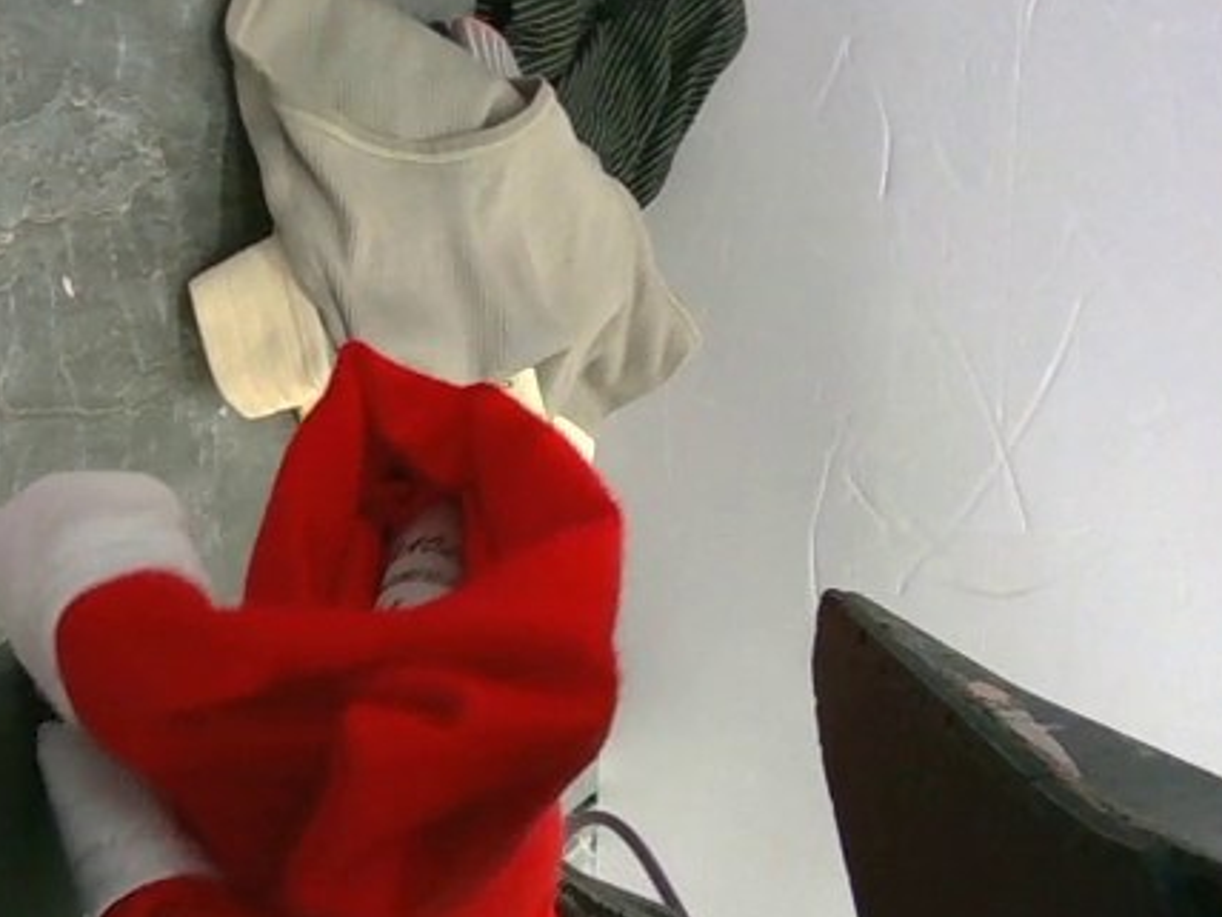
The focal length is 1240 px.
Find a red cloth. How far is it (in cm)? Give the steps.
Position in the image: (358, 741)
Edges: (59, 647), (611, 713)
Span in pixels = sqrt((611 - 59)^2 + (713 - 647)^2) = 556 px
Actual span: about 4.7 cm
Depth = focal length * actual span / span in pixels = 1240 * 4.7 / 556 = 10.5 cm
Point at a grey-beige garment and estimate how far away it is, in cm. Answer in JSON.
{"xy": [449, 209], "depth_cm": 41.5}
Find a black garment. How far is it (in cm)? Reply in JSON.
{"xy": [635, 52], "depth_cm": 67.7}
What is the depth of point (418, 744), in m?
0.100
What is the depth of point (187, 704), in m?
0.100
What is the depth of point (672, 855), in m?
0.797
